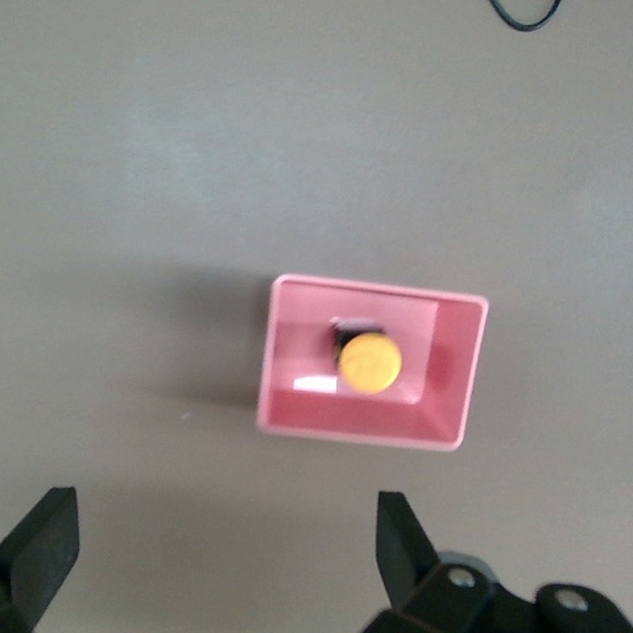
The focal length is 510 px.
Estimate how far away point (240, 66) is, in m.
0.375
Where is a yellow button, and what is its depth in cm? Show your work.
Pixel: (369, 359)
Endpoints: (348, 384), (392, 340)
Span in pixels = sqrt((392 - 348)^2 + (384 - 340)^2) = 62 px
True span: about 4.1 cm
Distance from the camera = focal length * true span / span in pixels = 510 * 4.1 / 62 = 33.7 cm
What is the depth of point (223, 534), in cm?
44.5
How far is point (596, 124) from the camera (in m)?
0.388
